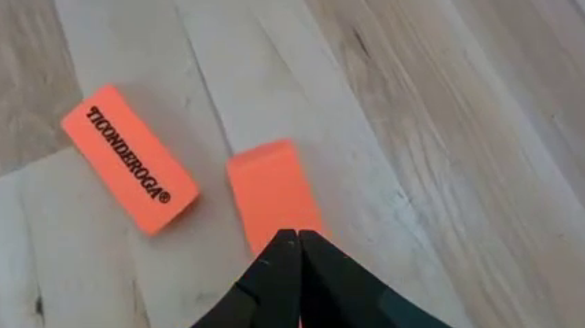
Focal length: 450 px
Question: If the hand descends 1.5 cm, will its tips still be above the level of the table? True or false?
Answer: True.

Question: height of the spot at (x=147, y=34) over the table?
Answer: 0.0 cm.

